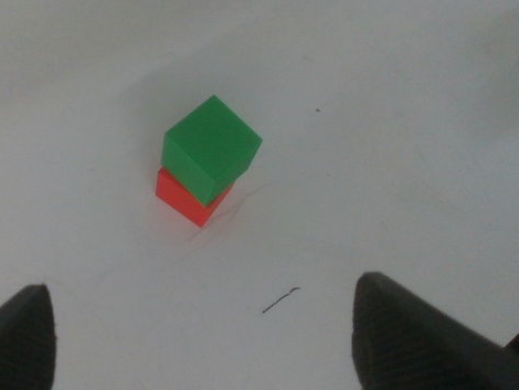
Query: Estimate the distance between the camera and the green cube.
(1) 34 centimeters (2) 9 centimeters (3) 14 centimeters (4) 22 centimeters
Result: (1) 34 centimeters
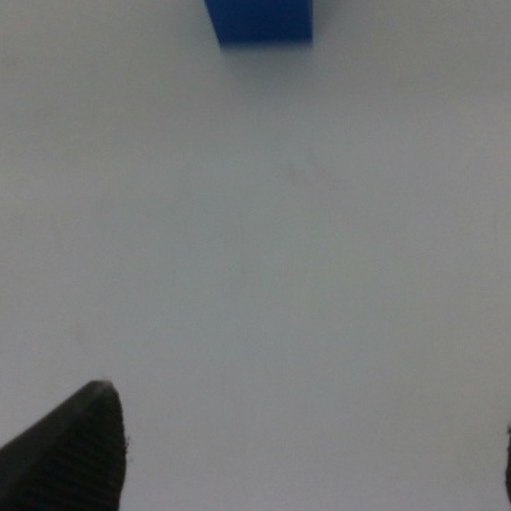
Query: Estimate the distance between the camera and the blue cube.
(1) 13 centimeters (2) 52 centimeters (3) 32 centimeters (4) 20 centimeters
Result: (3) 32 centimeters
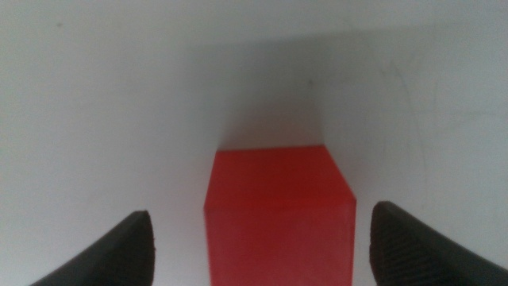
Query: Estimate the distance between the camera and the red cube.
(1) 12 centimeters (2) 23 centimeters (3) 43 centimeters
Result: (1) 12 centimeters
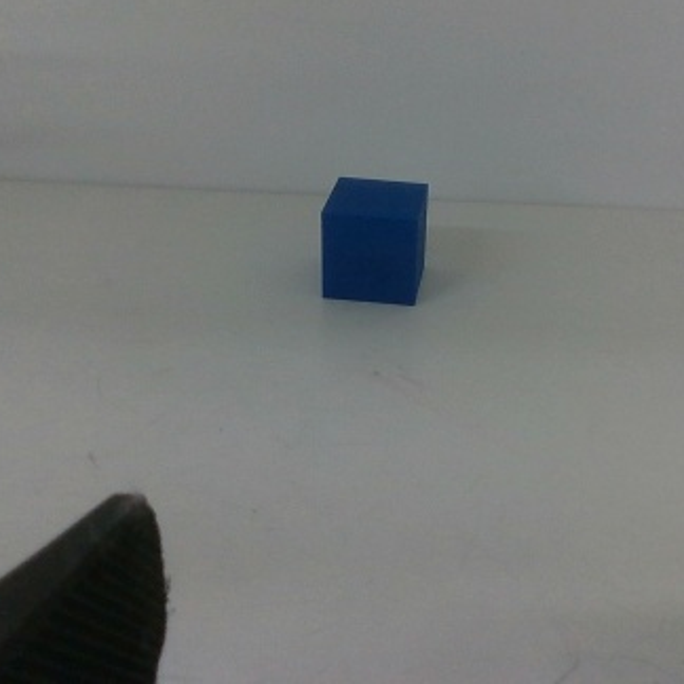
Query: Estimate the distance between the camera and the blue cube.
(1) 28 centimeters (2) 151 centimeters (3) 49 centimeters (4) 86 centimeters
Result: (3) 49 centimeters
